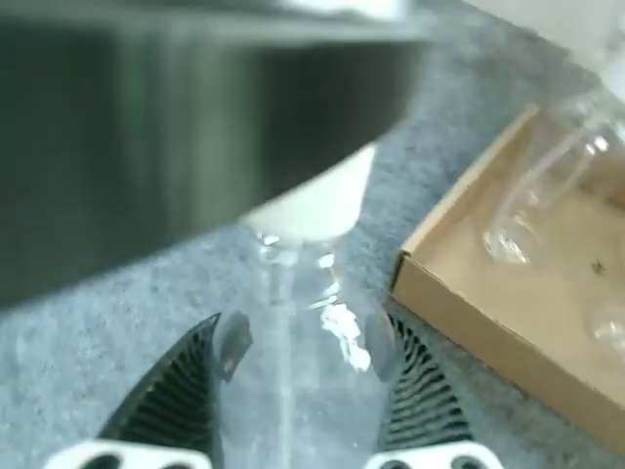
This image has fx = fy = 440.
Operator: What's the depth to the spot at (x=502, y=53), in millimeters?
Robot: about 382 millimeters
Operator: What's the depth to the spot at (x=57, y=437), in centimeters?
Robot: about 19 centimeters
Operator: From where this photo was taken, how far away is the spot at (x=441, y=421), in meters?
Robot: about 0.09 meters
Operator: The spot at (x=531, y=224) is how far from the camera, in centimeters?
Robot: about 27 centimeters
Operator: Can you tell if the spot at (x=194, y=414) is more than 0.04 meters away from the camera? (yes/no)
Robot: yes
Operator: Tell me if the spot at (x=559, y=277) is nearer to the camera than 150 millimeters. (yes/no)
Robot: no
